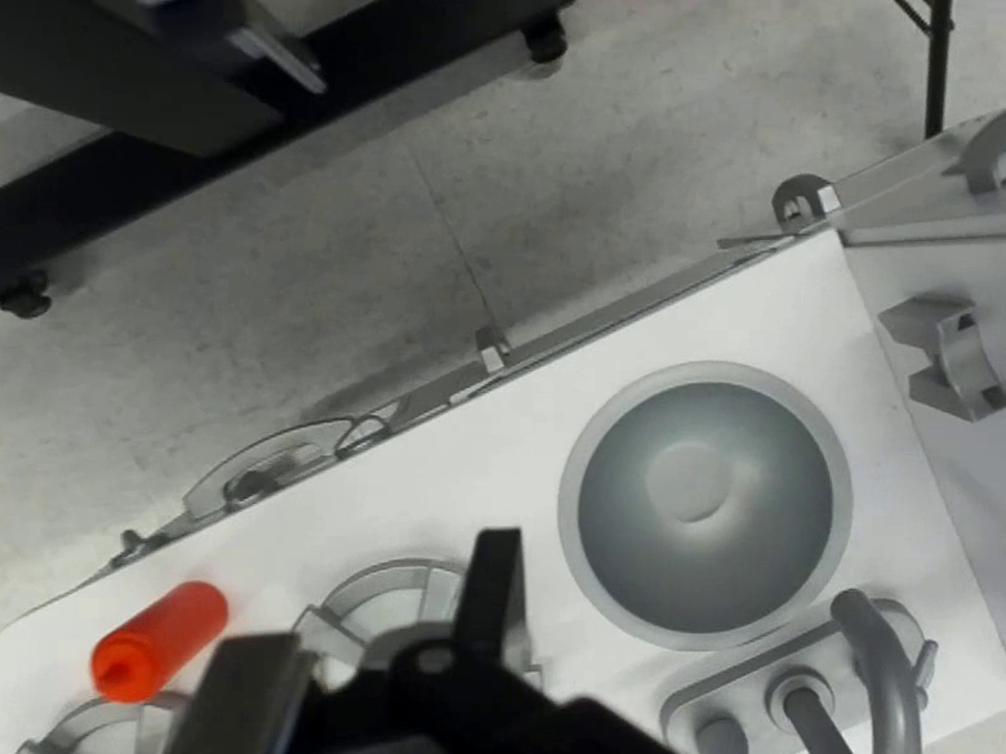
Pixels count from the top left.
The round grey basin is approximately 166 mm in width.
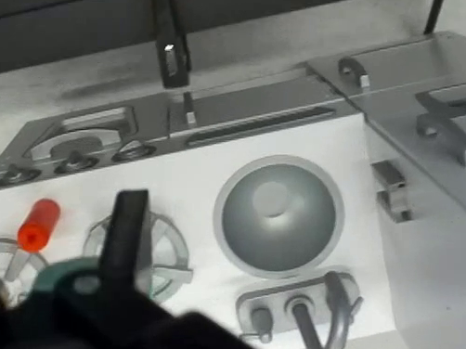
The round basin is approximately 158 mm in width.
